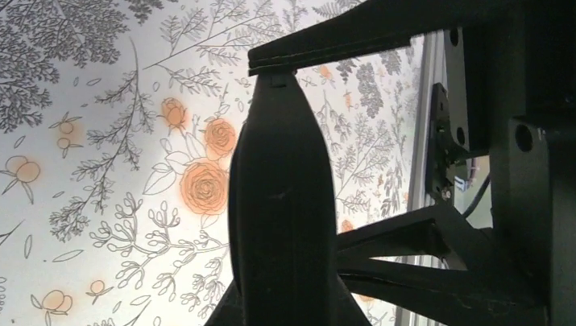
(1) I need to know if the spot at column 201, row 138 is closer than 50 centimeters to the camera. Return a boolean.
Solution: True
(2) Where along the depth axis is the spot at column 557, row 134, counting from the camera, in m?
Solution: 0.087 meters.
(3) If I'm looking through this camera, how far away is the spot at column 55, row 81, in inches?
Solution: 7.4 inches.
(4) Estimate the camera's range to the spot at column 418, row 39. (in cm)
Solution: 56.8 centimeters.
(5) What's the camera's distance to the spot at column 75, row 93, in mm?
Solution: 194 millimeters.
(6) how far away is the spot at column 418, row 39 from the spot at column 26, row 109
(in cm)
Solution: 55.3 centimeters.
